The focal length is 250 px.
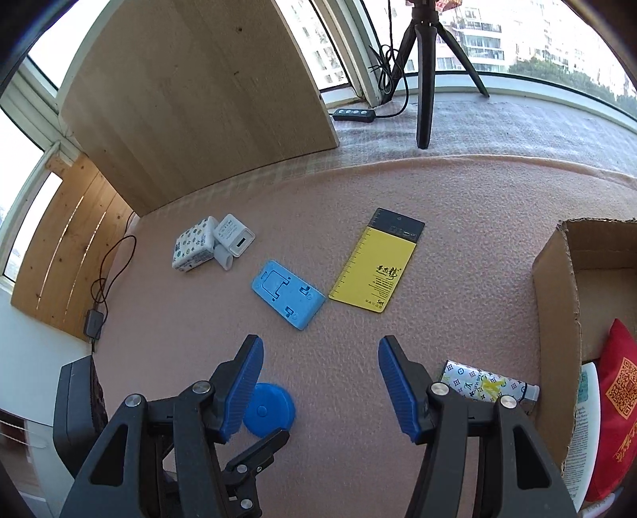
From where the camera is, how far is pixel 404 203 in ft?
0.729

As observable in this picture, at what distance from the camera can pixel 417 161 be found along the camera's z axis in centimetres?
23.2

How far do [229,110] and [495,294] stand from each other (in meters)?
0.372

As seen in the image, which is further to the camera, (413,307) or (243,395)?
(413,307)

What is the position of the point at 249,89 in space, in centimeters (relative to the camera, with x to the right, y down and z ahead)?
(-8.9, -23.8, 23.7)

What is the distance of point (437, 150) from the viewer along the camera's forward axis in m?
0.233

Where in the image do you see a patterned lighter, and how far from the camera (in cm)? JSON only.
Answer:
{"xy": [488, 385], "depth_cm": 12.6}

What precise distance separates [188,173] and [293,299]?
33.9 cm

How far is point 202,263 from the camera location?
30.6 centimetres

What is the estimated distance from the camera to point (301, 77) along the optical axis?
0.715 feet

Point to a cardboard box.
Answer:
[557, 279]

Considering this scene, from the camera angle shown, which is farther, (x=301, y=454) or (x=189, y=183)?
(x=189, y=183)

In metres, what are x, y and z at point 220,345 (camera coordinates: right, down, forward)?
(-0.105, 0.072, 0.239)

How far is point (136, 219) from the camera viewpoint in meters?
0.532

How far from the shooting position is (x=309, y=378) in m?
0.190

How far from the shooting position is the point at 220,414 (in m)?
0.065

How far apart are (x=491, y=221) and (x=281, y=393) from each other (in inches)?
9.18

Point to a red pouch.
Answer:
[617,399]

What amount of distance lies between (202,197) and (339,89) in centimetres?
31.1

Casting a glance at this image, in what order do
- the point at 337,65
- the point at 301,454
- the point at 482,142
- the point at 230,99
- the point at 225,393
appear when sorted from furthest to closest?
the point at 337,65 → the point at 230,99 → the point at 482,142 → the point at 301,454 → the point at 225,393
